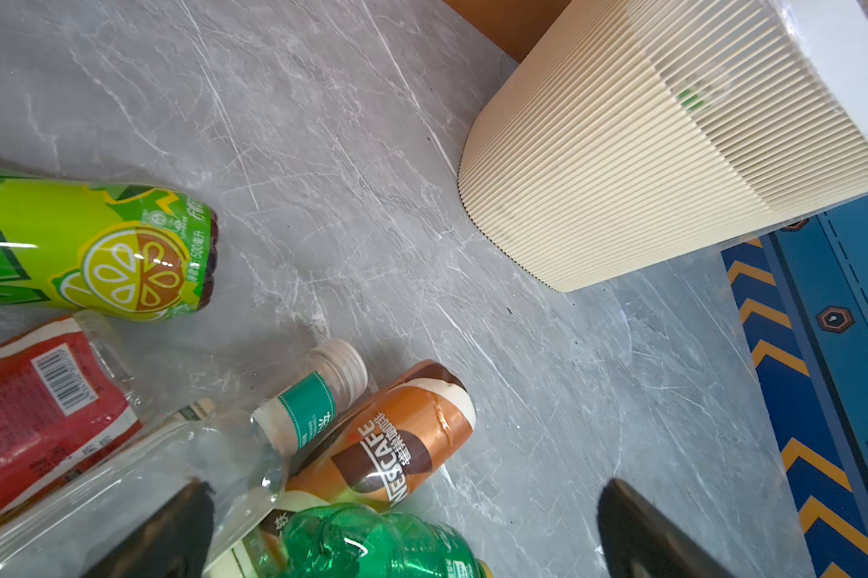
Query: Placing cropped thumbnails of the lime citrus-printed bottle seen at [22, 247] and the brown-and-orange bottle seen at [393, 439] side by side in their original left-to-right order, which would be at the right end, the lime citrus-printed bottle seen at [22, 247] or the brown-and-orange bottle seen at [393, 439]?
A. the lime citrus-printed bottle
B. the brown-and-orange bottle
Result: B
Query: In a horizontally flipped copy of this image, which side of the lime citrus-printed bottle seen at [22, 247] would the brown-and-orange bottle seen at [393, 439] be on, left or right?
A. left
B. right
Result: A
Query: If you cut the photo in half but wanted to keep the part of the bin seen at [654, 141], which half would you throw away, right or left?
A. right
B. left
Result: B
